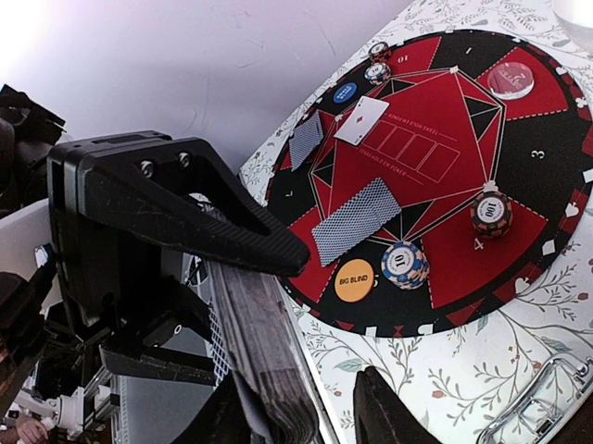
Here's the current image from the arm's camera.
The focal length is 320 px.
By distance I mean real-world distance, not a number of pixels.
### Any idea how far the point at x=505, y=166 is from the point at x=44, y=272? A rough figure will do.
37 cm

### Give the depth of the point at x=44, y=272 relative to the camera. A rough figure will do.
10 cm

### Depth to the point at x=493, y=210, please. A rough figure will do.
25 cm

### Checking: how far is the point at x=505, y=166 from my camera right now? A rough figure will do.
27 cm

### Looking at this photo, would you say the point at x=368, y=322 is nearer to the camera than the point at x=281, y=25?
yes

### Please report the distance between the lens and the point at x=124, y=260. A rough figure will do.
13 cm

